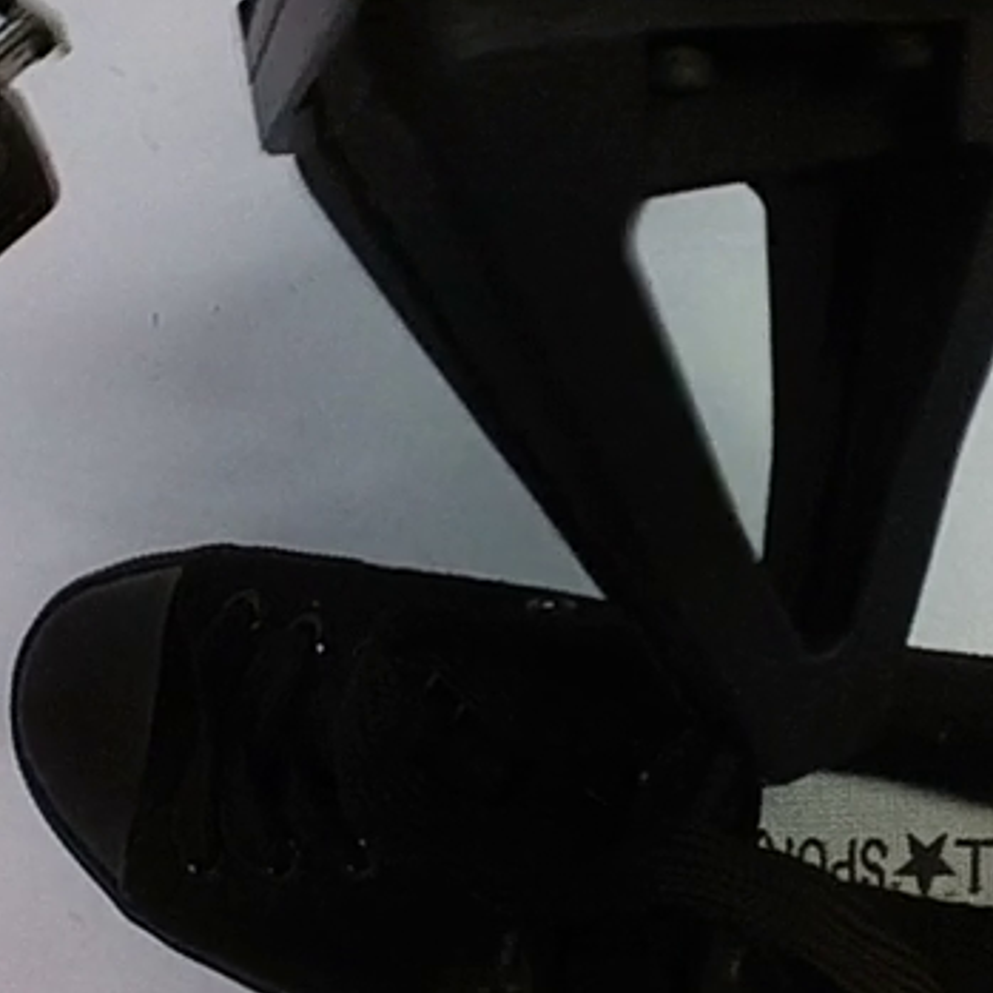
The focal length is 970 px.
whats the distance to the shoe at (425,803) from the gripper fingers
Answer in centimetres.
5.3 centimetres

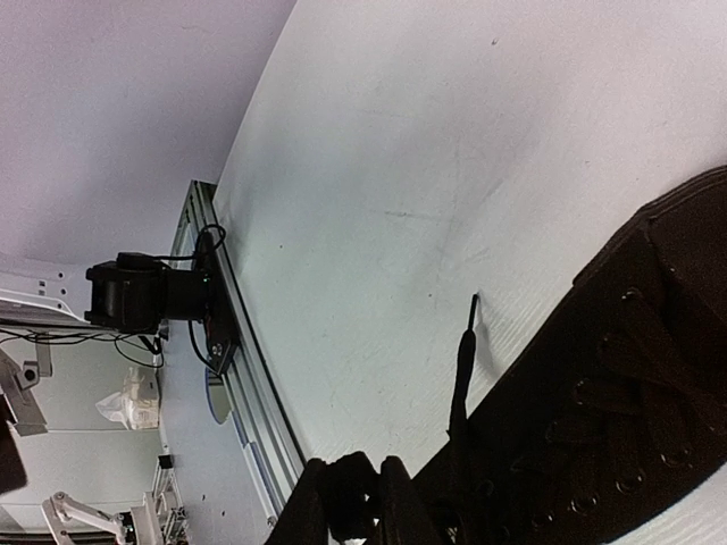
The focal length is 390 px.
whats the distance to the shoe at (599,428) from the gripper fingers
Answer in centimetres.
7.2 centimetres

